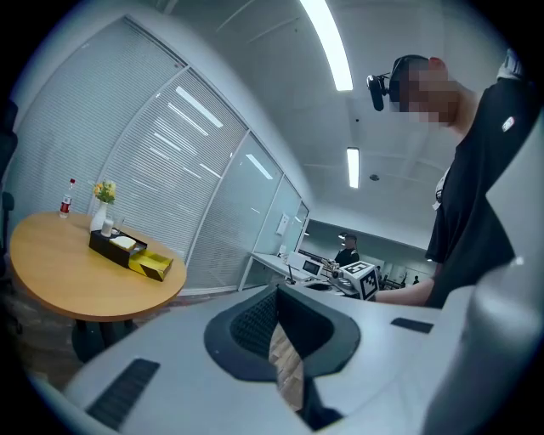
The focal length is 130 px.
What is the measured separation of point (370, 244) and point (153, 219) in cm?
531.3

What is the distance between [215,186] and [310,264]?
175.7 centimetres

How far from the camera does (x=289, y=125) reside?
7.350 feet

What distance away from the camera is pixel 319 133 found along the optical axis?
2.268 m

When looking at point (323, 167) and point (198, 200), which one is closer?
point (198, 200)

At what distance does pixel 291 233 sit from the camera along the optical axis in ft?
10.635

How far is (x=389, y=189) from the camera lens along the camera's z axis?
2741mm

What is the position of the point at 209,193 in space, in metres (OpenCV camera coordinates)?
(-0.736, -0.291, 1.386)

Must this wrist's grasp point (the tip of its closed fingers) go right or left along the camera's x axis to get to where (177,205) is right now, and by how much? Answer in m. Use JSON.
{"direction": "left", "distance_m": 0.979}

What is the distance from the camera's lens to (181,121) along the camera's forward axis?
922 millimetres

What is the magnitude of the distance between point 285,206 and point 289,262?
117.2 centimetres

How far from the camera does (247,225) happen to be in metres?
1.988

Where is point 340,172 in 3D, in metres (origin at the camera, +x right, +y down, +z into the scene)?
(1.706, -1.151, 2.923)

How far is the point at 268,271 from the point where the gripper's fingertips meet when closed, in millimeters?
2780

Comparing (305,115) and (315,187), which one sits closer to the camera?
(305,115)

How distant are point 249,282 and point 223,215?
4.640 ft

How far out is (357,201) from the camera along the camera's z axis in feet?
11.824

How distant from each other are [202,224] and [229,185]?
58.7 cm

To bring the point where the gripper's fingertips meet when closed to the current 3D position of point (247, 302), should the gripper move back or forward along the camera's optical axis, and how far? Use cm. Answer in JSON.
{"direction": "back", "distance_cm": 3.3}

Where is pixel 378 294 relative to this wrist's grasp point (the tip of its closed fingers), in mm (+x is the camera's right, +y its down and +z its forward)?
(261, 141, 131)

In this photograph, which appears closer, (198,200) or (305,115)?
(198,200)

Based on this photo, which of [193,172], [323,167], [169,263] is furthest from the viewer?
[323,167]

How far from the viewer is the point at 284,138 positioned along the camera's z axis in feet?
7.242

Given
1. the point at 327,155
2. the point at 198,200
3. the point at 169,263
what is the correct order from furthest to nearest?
the point at 327,155 → the point at 198,200 → the point at 169,263

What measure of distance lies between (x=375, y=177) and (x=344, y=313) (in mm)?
2874

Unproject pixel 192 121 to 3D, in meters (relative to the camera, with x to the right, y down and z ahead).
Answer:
(-0.827, -1.004, 1.002)

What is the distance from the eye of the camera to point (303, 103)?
178.4 cm
